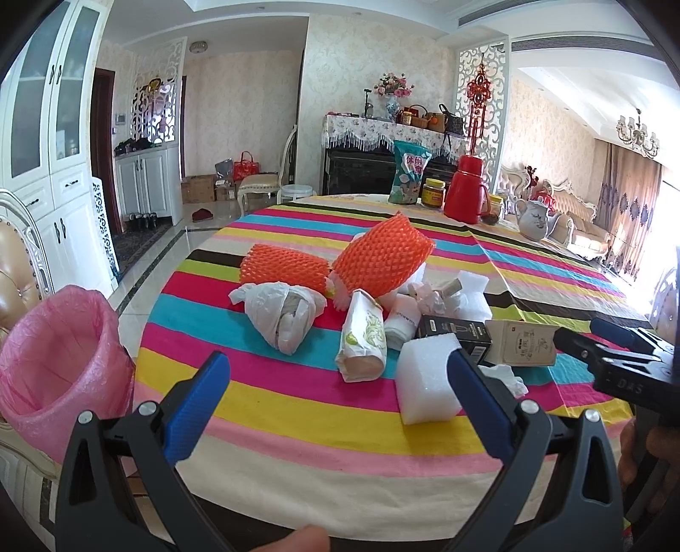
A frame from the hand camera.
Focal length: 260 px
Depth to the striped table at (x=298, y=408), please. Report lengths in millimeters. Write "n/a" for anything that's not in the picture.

217

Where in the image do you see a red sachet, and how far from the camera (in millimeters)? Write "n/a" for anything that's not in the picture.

n/a

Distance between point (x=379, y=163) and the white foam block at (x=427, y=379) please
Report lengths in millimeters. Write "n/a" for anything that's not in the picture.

2481

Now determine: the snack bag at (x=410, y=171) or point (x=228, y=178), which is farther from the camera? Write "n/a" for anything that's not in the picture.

point (x=228, y=178)

